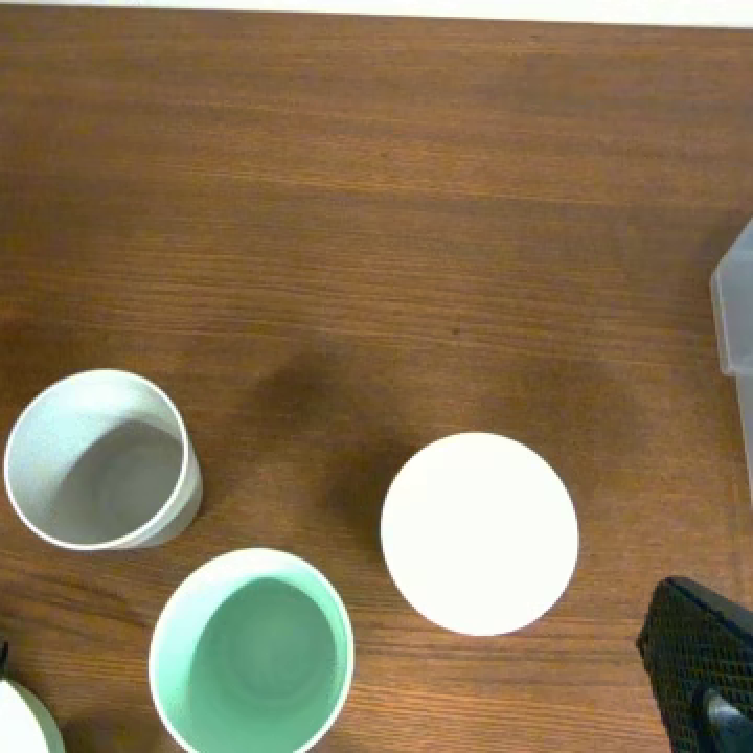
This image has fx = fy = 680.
1. If each object's y is its pixel distance from the top edge of the image, which is farther from zero, the mint green cup near (254, 636) or the white cup near (101, 457)? Return JSON.
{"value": "the mint green cup"}
2. From the camera's view, which side of the white cup near (101, 457), right or left, is nearer to the gripper? Return JSON.
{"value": "right"}
3. In image pixels, stepping by dx = x of the mint green cup near (254, 636) minus x of the white cup near (101, 457) moves you which way, right or left? Return JSON.
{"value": "right"}
4. If you covered the right half of this photo with your hand, would most of the mint green cup near (254, 636) still be visible? Return JSON.
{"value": "yes"}
